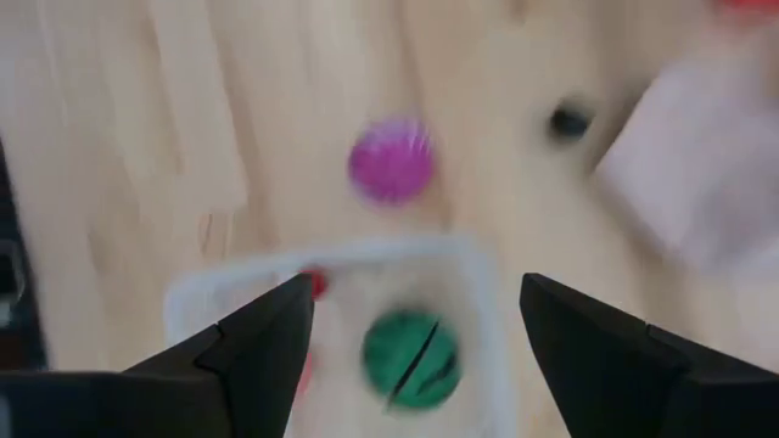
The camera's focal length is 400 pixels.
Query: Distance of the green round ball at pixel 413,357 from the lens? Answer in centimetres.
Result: 21.7 cm
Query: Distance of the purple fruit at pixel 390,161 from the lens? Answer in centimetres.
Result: 23.1 cm
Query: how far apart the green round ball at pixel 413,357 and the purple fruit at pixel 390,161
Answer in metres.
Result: 0.111 m
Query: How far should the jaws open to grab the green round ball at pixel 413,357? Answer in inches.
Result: 2.1 in
